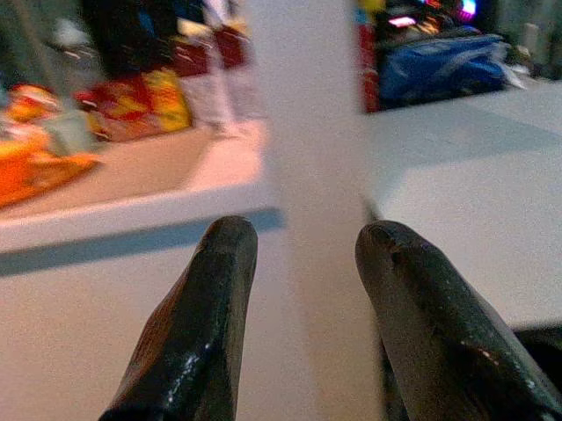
The spot at [278, 207] closer than 66 cm to the lens? True or false?
true
The spot at [446, 286] closer than 11 cm to the lens? True or false?
true
The spot at [300, 87] closer than 13 cm to the lens? True or false?
false
The spot at [226, 305] closer than 3.2 cm to the lens? True or false?
false
The spot at [356, 195] closer than 60 cm to the lens? True or false?
true
The spot at [266, 218] closer than 20 cm to the lens? True or false?
false
How far does the camera sit from the spot at [492, 74]? A rough figure will do.
85 cm
